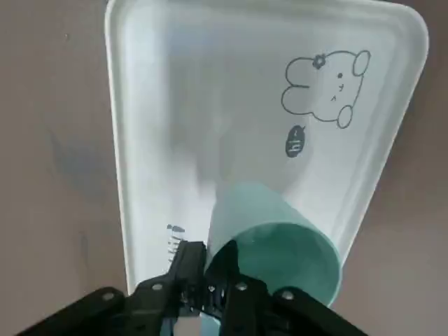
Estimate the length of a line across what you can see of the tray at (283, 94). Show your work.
Real size ≈ 22.7 cm
Opposite edges: (115, 146), (400, 122)
Apparent size = √((400 − 115)² + (146 − 122)²) = 286 px
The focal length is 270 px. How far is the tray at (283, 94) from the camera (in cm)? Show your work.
Distance from the camera = focal length × real size ÷ apparent size = 270 × 22.7 ÷ 286 = 21.4 cm
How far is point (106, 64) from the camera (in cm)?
18.1
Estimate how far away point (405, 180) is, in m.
0.255
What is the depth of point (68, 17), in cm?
16.6
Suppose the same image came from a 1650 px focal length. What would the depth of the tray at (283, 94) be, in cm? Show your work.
Distance from the camera = focal length × real size ÷ apparent size = 1650 × 22.7 ÷ 286 = 131.0 cm
